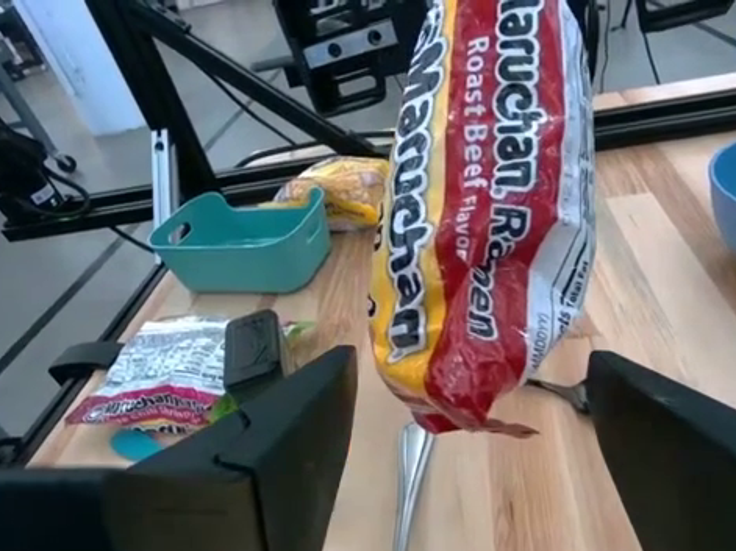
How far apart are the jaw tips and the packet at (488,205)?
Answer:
approx 36 mm
